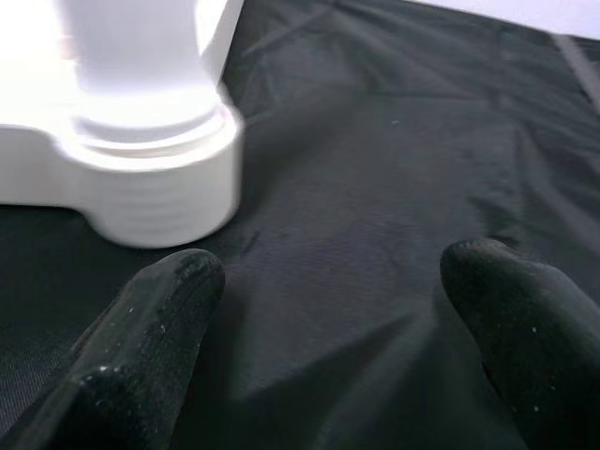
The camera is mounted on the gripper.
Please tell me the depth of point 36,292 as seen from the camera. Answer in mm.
105

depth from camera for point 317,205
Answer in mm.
133

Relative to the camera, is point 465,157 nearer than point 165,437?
Nope.

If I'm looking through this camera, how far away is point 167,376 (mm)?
67

